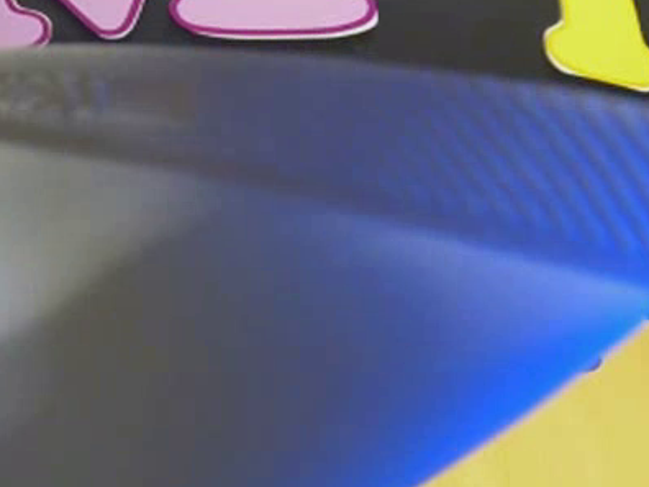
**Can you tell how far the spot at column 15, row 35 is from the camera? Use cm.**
32.7

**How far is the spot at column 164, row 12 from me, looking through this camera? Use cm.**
35.0

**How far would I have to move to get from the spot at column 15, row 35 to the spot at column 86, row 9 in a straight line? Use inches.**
2.5

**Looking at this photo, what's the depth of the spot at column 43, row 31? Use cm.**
33.2

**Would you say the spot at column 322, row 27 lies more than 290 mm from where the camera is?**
yep

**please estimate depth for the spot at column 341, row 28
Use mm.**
387

